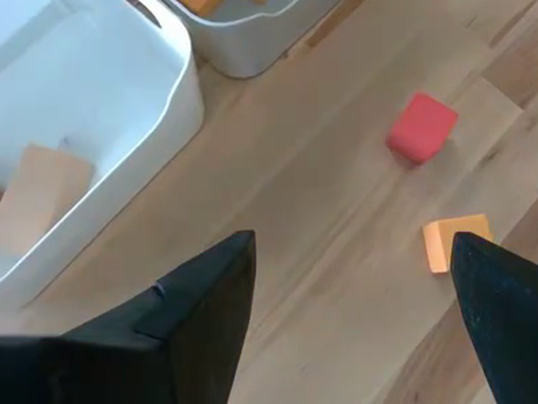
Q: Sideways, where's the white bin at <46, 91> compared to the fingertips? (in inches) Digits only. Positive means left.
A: +7.5
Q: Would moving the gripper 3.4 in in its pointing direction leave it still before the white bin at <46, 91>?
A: yep
